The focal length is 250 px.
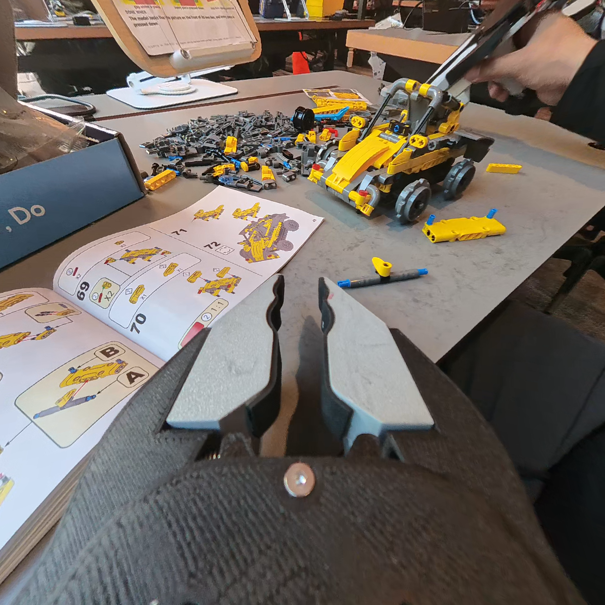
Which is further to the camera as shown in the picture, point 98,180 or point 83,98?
point 83,98

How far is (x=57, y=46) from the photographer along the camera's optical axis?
3.719 ft

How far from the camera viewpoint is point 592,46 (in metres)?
0.283

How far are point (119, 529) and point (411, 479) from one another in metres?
0.053

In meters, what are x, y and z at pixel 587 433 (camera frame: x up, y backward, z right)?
(-0.106, -0.205, 0.229)

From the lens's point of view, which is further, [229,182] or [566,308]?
[566,308]

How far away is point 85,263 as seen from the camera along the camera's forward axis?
0.174m

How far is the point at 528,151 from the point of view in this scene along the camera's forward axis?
382 millimetres

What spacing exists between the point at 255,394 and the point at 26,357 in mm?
137

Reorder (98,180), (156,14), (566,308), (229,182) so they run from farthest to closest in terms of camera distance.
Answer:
(566,308) > (156,14) > (229,182) > (98,180)

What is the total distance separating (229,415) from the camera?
65 millimetres

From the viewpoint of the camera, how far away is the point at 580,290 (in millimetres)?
1137

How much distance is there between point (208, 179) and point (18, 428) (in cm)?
26.1

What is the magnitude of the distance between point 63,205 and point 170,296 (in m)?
0.139

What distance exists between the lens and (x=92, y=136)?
9.35 inches

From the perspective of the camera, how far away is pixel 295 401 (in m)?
0.135

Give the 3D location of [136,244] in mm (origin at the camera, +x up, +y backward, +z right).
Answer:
(44, -193, -126)

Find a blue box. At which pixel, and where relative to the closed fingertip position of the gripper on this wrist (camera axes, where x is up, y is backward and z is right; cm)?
[62,193], offset (7.1, -4.8, -18.9)

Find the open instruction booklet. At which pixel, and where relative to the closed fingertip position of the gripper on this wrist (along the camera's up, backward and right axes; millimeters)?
[137, 311], offset (-20, -3, -101)
